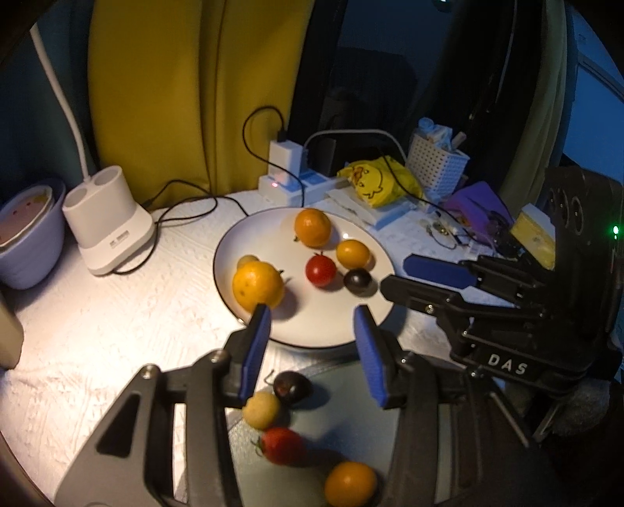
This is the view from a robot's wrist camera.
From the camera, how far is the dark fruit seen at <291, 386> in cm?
13.9 centimeters
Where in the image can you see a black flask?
not in this picture
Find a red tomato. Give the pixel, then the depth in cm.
<321, 270>, 21.5 centimeters
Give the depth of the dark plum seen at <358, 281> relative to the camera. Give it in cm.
22.2 centimeters
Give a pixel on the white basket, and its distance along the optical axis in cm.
<437, 164>, 37.7 centimeters
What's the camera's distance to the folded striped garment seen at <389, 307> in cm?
not in frame
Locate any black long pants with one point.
no black long pants visible
